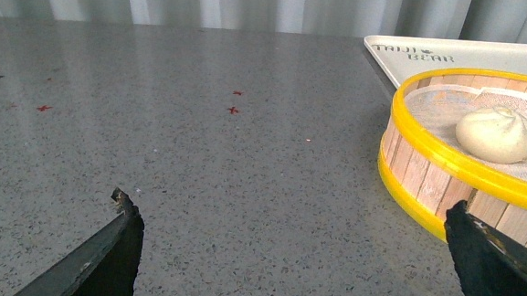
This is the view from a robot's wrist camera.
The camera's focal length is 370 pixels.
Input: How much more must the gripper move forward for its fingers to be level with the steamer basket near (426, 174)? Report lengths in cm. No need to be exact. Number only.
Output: 13
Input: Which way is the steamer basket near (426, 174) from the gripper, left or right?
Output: right
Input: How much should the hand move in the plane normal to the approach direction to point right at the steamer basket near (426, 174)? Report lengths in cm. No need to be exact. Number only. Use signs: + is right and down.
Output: (11, 8)
